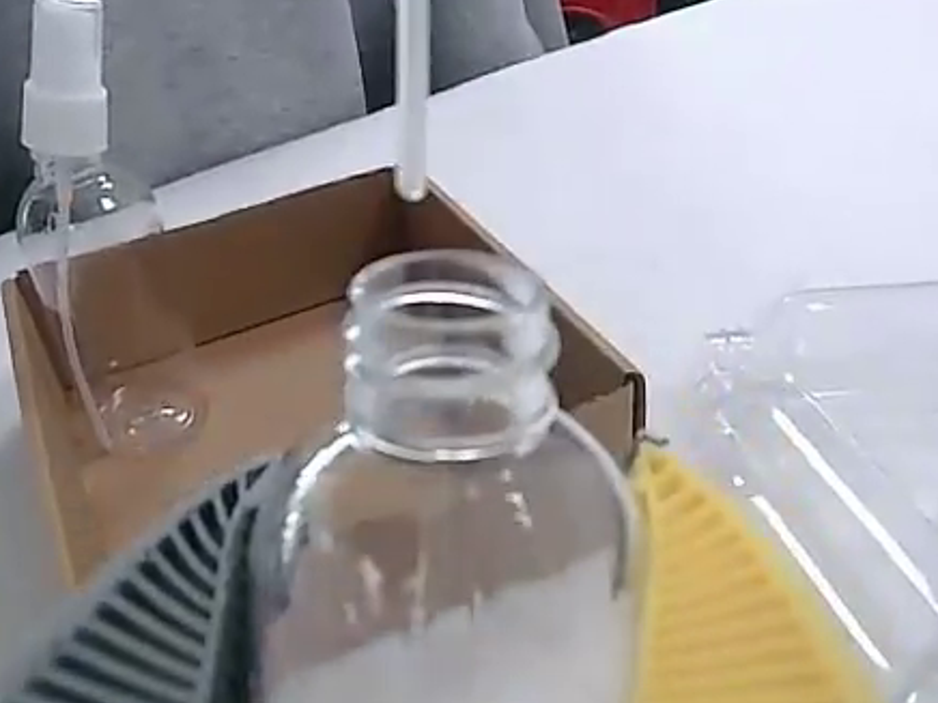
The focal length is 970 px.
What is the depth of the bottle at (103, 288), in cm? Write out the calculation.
True size ≈ 14.3 cm
Edge pixels: (33, 6), (145, 453)
Size in the image = √((145 - 33)² + (453 - 6)²) = 461 px
Depth = focal length · true size / size in the image = 970 · 14.3 / 461 = 30.1 cm
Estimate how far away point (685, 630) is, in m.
0.111
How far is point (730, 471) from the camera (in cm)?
28.3
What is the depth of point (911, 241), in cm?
38.1
